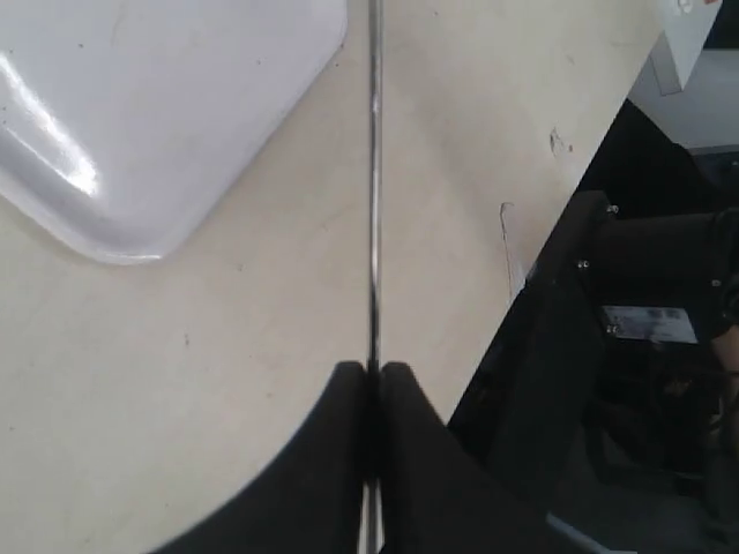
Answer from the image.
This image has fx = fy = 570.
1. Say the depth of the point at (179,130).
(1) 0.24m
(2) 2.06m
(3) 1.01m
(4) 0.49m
(1) 0.24m
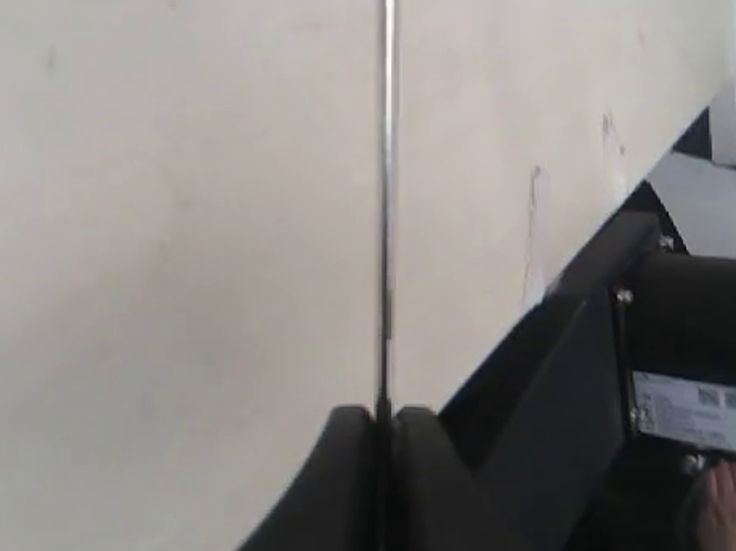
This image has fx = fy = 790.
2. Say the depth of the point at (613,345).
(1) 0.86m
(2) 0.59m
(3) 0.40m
(3) 0.40m
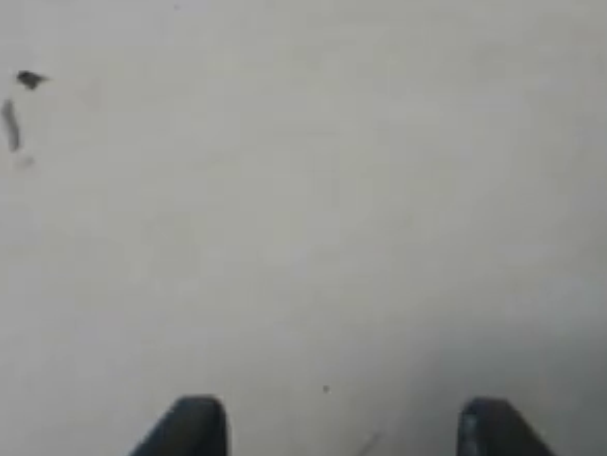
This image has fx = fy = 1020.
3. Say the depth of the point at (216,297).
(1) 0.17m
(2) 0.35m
(1) 0.17m
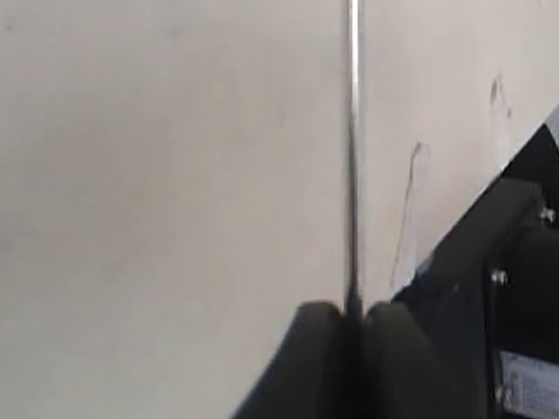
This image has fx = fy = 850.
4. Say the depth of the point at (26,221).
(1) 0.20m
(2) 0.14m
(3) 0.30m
(1) 0.20m
